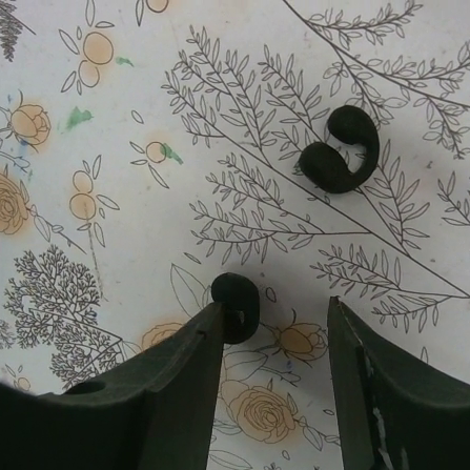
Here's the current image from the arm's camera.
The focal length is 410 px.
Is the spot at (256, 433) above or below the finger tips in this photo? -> Below
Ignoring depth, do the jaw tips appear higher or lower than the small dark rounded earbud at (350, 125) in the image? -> Lower
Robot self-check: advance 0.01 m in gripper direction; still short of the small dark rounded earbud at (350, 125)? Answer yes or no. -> Yes
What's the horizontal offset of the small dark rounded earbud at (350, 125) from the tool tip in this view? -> 0.023 m to the right
